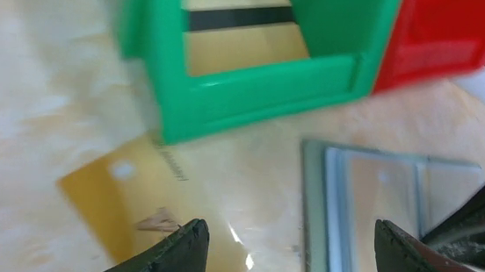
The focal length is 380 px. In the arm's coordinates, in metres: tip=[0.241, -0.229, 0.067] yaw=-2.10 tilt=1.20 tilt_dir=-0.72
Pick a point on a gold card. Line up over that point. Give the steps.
Gold card: pixel (134, 196)
Where the gripper would land: (242, 244)
Offset right in the image ≈ -0.055 m
Offset up in the image ≈ 0.018 m
Image right, in the arm's axes = (cos(yaw), sin(yaw)) = (cos(-2.10), sin(-2.10)) = (-0.505, -0.863)
Image up, in the arm's axes = (-sin(yaw), cos(yaw)) = (0.863, -0.505)
Move = offset right × image right + offset up × image up = -0.055 × (-0.505, -0.863) + 0.018 × (0.863, -0.505) = (0.043, 0.038) m
Target = tip + move = (0.241, -0.229) + (0.043, 0.038) = (0.284, -0.191) m
Distance to move = √(0.043² + 0.038²) = 0.057 m
Lined up before moving (within 0.02 m)? 0.057 ≥ 0.02, so no
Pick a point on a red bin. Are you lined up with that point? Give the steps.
Red bin: pixel (458, 4)
Where the gripper would land: (242, 244)
Offset right in the image ≈ 0.139 m
Offset up in the image ≈ 0.172 m
Image right, in the arm's axes = (cos(yaw), sin(yaw)) = (cos(-2.10), sin(-2.10)) = (-0.505, -0.863)
Image up, in the arm's axes = (-sin(yaw), cos(yaw)) = (0.863, -0.505)
Move = offset right × image right + offset up × image up = 0.139 × (-0.505, -0.863) + 0.172 × (0.863, -0.505) = (0.078, -0.207) m
Target = tip + move = (0.241, -0.229) + (0.078, -0.207) = (0.319, -0.436) m
Distance to move = √(0.078² + (-0.207)²) = 0.221 m
Lined up (within 0.02 m)? 0.221 ≥ 0.02, so no
